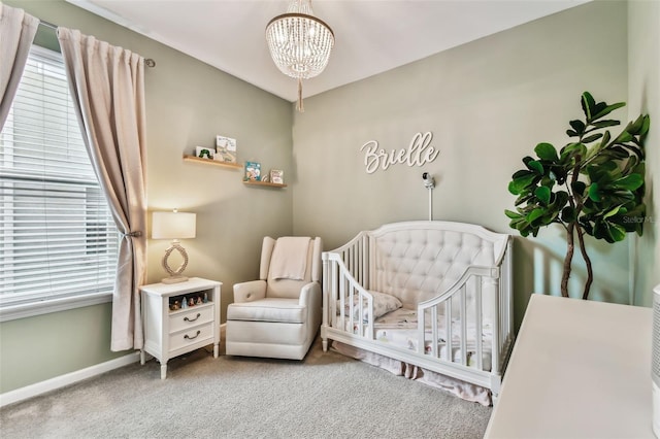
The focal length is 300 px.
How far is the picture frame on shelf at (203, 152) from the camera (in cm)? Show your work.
Edge pixels: (194, 149), (215, 153)
Actual size ≈ 20.4 cm
Size in pixels = sqrt((215 - 194)^2 + (153 - 149)^2) = 21 px
Depth = focal length * actual size / size in pixels = 300 * 20.4 / 21 = 291.4 cm
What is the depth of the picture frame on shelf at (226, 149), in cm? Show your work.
Edge pixels: (226, 136), (226, 161)
Actual size ≈ 25.9 cm
Size in pixels = 161 - 136 = 25 px
Depth = focal length * actual size / size in pixels = 300 * 25.9 / 25 = 310.8 cm
